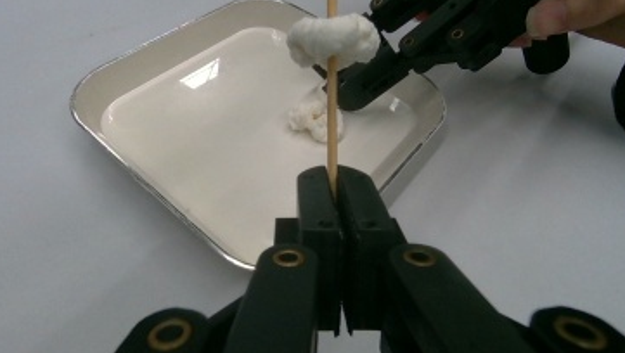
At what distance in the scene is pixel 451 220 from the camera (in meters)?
0.181

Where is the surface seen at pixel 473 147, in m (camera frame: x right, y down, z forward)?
(0.089, -0.016, 0.213)

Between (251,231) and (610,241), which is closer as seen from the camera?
(251,231)

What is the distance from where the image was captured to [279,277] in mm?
65

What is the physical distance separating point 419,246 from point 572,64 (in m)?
0.273

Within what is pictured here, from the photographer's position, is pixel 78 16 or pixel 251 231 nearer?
pixel 251 231

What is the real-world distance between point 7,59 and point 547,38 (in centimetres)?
31.4

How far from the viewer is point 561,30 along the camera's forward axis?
0.523 feet

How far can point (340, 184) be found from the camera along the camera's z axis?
0.097 metres

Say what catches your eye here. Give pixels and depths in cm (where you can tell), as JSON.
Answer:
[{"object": "shallow white tray", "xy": [139, 64], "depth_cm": 20.2}, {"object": "thin wooden skewer", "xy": [331, 134]}]

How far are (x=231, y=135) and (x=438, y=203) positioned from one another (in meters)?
0.109

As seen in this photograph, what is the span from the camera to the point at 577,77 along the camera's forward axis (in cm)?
26.5

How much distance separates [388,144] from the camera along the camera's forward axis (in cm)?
20.3

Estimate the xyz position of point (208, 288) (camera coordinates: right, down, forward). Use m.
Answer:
(-0.041, 0.044, 0.147)

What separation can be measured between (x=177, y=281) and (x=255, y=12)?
0.181m

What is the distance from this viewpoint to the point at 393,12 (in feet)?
0.685

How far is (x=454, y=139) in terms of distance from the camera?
0.214m

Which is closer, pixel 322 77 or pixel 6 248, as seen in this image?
pixel 6 248
